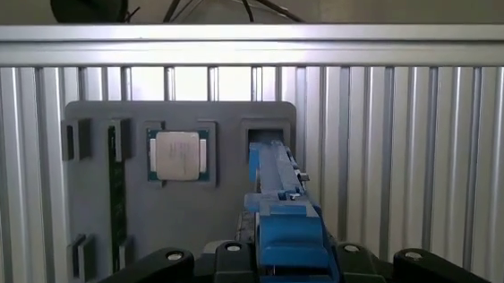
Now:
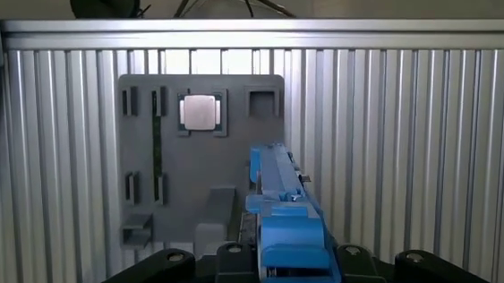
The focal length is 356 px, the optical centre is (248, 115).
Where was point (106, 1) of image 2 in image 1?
[90, 2]
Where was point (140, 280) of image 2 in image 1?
on the gripper
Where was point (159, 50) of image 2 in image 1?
[124, 67]
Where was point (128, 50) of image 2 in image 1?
[82, 67]
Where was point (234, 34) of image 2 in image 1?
[226, 45]
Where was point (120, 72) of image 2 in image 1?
[69, 98]
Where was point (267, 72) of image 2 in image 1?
[271, 97]
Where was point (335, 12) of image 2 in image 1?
[343, 16]
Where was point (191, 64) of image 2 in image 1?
[167, 86]
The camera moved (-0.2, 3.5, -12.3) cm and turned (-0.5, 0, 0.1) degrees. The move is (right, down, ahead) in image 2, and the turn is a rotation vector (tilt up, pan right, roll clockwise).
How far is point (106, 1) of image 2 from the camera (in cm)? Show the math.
In image 1: (90, 2)
Lens distortion: small
Without the rotation = (90, 2) rotated by (0.5, 0, -0.1) degrees = (89, -1)
Disparity in x = 89 - 106 = -17 px
Pixels from centre = 89 - 248 = -159 px
Depth = (focal length * move right - pixels from centre * move ahead) / disparity = (356 * (-0.2) - (-159) * (-12.3)) / (-17) = (-71.2 - 1955.7) / (-17) = -2026.9 / (-17) = 119.2 cm
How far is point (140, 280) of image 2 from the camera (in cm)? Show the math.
In image 1: it moves with the camera, so can't triangulate
Estimated depth: about 9.6 cm
